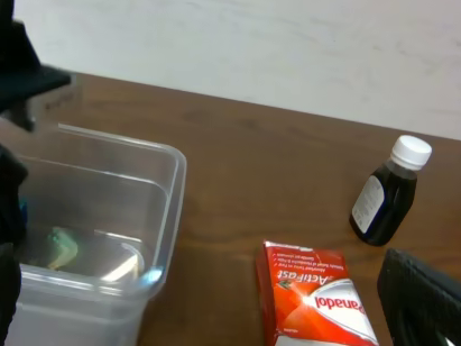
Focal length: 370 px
Would the red ActiFast box at x=312, y=310 be on the right or left hand side of a person facing the camera head-on?
Answer: Left
Because of the red ActiFast box at x=312, y=310, which side of the frame is the risky lane, left or right?
Answer: Right
